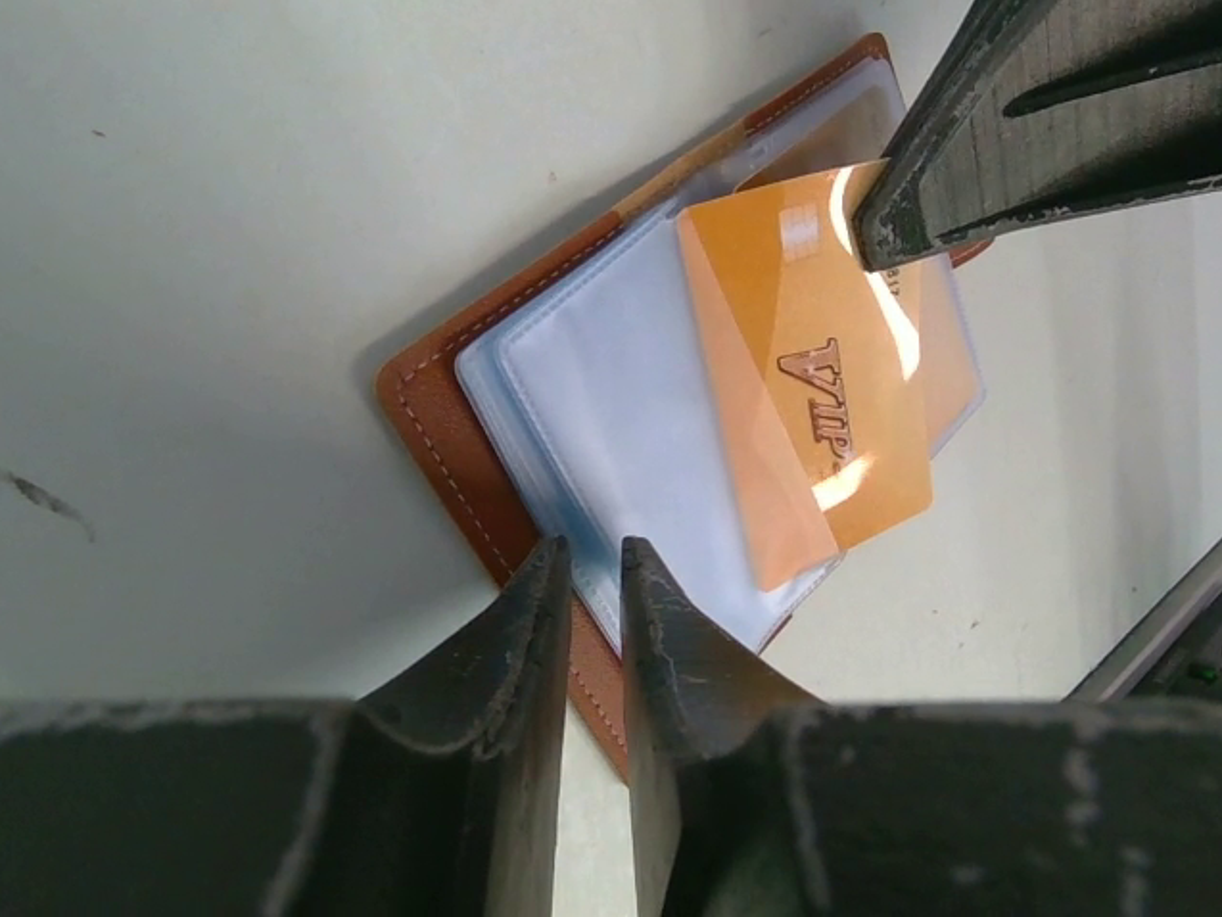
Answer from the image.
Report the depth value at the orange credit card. 0.175 m.
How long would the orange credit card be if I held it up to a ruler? 0.084 m.
